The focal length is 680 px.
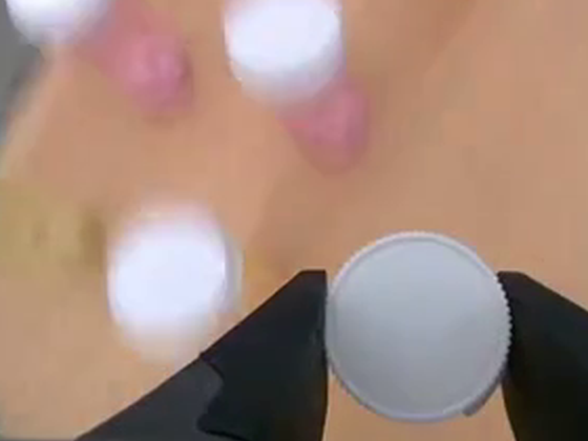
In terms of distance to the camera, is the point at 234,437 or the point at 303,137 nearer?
the point at 234,437

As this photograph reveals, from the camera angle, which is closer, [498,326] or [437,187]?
[498,326]

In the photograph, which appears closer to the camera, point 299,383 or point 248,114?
point 299,383

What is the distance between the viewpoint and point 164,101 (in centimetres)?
21.3

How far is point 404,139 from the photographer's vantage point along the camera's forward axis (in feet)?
0.64

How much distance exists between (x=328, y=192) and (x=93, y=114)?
80 mm

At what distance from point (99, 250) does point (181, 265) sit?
0.08 m

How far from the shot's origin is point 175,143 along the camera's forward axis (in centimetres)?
21.1

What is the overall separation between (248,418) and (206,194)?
0.15 meters

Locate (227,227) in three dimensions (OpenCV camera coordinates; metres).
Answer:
(-0.019, 0.002, 0.202)

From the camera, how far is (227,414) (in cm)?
6.5

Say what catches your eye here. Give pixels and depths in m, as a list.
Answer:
- bottle (418, 326): 0.097 m

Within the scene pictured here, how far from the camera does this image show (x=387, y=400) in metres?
0.09

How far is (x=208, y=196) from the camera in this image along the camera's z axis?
20.6 centimetres

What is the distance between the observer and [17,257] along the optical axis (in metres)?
0.21

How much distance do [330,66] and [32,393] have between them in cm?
13.1

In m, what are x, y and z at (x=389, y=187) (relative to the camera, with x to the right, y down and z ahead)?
(0.028, -0.009, 0.194)

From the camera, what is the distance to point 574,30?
0.627 feet
